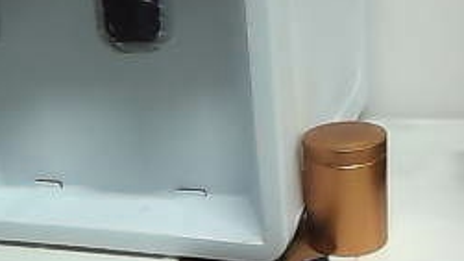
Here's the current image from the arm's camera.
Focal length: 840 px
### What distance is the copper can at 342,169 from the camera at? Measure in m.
roughly 0.453 m

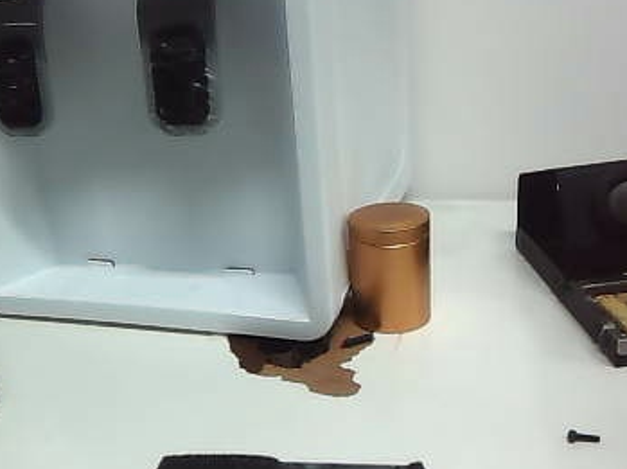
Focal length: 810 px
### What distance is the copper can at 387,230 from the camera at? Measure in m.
roughly 0.449 m

